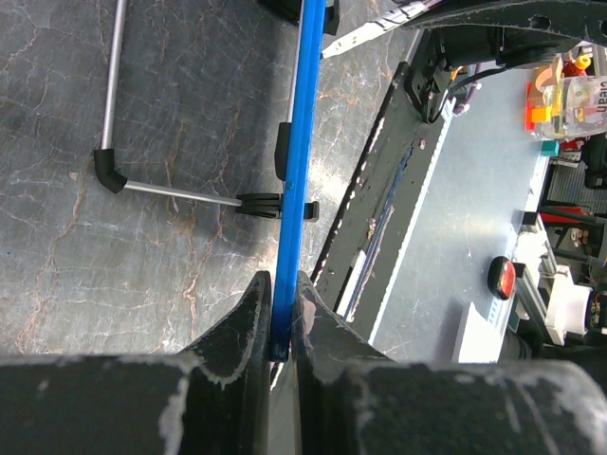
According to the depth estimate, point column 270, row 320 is 9.9 centimetres from the camera.
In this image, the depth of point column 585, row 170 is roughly 391.3 centimetres.
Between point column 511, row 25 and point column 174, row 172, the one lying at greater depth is point column 174, row 172.
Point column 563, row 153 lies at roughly 396.1 centimetres from the camera.
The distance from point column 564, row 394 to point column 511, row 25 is 23.9 centimetres.
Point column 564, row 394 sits 3.5 centimetres from the camera.
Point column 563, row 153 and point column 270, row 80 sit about 445.4 centimetres from each other.
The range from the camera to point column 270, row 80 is 31.2 centimetres.
